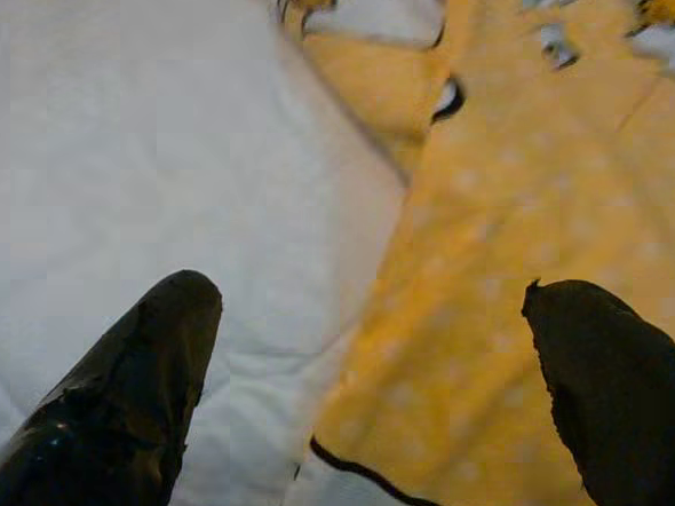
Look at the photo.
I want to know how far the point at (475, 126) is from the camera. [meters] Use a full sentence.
Along the camera's viewing axis, the point at (475, 126) is 0.238 meters out.

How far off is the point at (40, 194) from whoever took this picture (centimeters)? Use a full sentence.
The depth of the point at (40, 194) is 32.0 centimeters.

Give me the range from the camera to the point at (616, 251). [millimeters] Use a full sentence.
The point at (616, 251) has a depth from the camera of 218 millimeters.

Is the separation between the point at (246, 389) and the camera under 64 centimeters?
Yes

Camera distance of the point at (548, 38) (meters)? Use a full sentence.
Seen from the camera, the point at (548, 38) lies at a depth of 0.393 meters.

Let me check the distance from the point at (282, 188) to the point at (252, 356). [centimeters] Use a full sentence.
The distance separating the point at (282, 188) and the point at (252, 356) is roughly 11.6 centimeters.

